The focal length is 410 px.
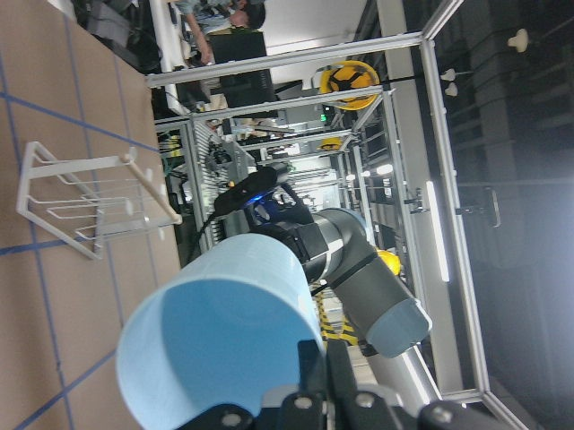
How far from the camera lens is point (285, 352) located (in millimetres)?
210

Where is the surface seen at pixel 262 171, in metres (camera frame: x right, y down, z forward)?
(-0.032, -0.048, 0.462)

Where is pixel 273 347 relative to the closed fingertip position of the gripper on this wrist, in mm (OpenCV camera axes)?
(-21, 10, 54)

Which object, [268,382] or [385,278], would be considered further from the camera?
[385,278]

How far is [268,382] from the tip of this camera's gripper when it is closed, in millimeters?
51

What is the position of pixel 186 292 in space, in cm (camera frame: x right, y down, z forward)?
(-5.2, 3.9, 20.8)

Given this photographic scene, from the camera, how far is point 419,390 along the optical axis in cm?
48.6

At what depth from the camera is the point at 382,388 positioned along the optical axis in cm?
12.8

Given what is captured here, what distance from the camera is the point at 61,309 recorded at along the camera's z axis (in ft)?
2.17

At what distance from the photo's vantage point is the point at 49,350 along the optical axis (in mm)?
616

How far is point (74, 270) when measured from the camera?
719 millimetres

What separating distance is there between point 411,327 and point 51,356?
52.3 cm

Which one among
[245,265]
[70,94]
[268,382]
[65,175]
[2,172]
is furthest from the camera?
[70,94]

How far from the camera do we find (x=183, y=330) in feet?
0.65

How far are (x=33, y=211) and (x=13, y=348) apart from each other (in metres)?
0.21

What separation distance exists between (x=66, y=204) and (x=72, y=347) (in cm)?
24.1

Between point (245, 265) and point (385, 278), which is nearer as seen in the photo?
point (245, 265)

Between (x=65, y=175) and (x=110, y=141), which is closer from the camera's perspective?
(x=65, y=175)

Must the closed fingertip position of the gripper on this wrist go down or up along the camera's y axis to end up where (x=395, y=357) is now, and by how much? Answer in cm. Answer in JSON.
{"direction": "down", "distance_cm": 10.7}

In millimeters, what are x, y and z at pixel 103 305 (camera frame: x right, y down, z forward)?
(-355, 174, 786)

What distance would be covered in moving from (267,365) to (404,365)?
13.17 inches

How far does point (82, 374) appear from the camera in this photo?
2.242ft

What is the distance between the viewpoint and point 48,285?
64.3 cm

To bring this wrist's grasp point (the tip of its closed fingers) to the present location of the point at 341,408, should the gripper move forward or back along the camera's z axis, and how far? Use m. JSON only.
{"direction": "back", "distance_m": 0.046}

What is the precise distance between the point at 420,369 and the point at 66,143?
0.70 m

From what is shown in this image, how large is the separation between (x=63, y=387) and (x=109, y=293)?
0.22m

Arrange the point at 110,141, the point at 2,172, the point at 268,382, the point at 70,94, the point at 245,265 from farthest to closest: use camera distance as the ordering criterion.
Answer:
the point at 110,141, the point at 70,94, the point at 2,172, the point at 268,382, the point at 245,265
